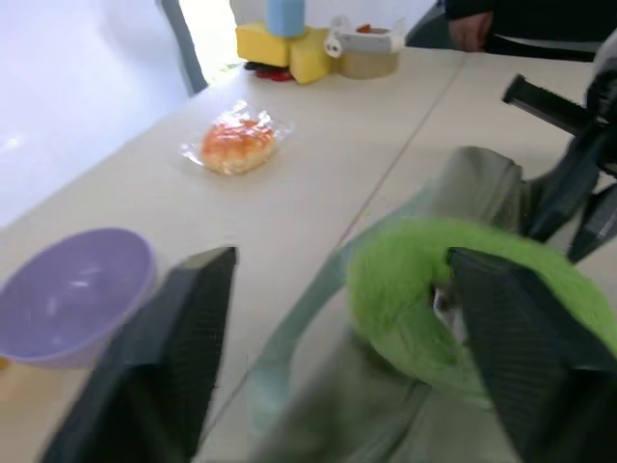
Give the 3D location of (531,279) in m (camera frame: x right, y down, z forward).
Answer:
(0.044, 0.009, 0.075)

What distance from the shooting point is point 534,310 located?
2.68 inches

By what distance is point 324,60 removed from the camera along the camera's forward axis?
67.4 centimetres

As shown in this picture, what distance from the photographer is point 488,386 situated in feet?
0.267

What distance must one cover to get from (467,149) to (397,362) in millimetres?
110

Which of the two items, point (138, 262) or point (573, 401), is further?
point (138, 262)

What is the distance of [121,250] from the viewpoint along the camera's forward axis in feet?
1.202

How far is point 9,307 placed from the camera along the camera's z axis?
1.071 feet

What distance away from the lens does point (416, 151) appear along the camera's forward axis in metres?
0.490

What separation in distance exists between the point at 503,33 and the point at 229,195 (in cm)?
65.6

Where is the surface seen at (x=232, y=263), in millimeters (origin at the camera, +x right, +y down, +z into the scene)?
(-21, 9, 104)

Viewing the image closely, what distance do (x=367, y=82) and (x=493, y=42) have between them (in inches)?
12.74

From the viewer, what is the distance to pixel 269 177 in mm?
490

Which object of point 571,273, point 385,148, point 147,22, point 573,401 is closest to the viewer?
point 573,401

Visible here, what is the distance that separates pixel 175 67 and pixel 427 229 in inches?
40.84

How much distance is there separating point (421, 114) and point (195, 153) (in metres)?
0.333

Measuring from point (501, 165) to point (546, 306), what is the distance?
12.2 centimetres

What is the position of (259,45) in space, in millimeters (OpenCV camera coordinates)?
(-89, -337, 682)

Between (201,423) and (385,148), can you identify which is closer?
(201,423)

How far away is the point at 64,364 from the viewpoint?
294 mm

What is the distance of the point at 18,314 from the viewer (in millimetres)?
331

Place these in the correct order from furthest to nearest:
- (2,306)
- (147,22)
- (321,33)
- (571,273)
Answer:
(147,22) > (321,33) > (2,306) > (571,273)

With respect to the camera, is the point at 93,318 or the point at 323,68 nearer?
the point at 93,318
